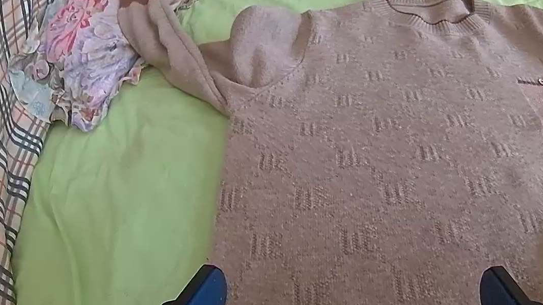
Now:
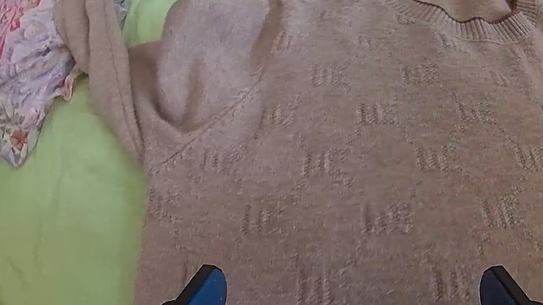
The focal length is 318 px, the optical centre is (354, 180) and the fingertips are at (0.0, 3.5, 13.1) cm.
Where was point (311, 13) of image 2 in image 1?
[331, 23]
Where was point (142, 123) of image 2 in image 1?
[220, 85]
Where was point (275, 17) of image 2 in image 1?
[306, 25]
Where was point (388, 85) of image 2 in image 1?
[384, 61]
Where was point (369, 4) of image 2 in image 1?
[369, 16]
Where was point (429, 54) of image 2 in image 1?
[410, 43]
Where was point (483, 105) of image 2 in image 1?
[446, 68]
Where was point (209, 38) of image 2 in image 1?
[264, 35]
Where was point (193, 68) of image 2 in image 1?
[255, 53]
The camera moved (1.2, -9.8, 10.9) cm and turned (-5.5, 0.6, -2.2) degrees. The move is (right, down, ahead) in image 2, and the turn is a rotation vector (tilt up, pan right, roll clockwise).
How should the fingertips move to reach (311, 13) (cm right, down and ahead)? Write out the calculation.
Match in image 1: (331, 23)
Lens distortion: too large to triangulate
Depth by eye ≈ 25.2 cm
Right of the camera ≈ -3.8 cm
Down from the camera ≈ -14.8 cm
Offset = (right, down, depth) - fingertips = (-3.8, -14.8, 25.2) - (0.0, 3.5, 13.1) = (-3.8, -18.3, 12.1) cm
If I closed now, would that point be between the fingertips? no
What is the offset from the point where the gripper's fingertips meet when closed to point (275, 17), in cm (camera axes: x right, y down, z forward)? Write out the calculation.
Match in image 1: (306, 25)
Lens distortion: too large to triangulate
Depth by eye ≈ 24.8 cm
Right of the camera ≈ -7.0 cm
Down from the camera ≈ -14.4 cm
Offset = (right, down, depth) - fingertips = (-7.0, -14.4, 24.8) - (0.0, 3.5, 13.1) = (-7.0, -17.9, 11.7) cm
If I closed now, would that point be between the fingertips? no
